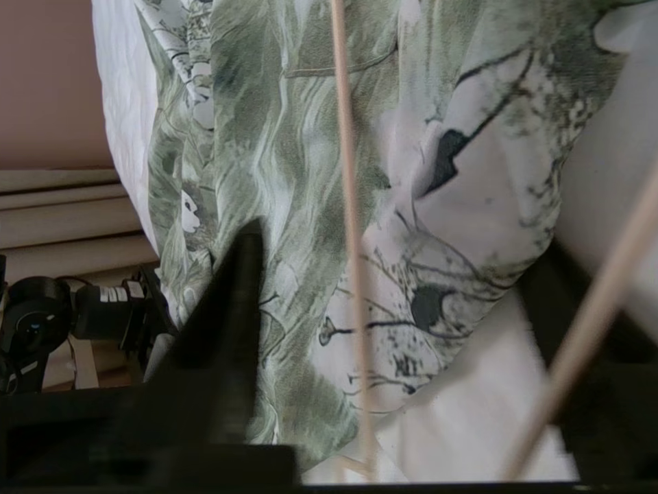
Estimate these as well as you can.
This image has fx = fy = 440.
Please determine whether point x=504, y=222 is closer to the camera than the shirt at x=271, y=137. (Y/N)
Y
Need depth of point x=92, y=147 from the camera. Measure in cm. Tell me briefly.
From the lens, point x=92, y=147 is about 155.6 cm away.
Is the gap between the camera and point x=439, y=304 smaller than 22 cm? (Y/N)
Y
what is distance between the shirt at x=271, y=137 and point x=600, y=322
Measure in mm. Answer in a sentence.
In the real scene, the shirt at x=271, y=137 and point x=600, y=322 are separated by 152 mm, point to point.
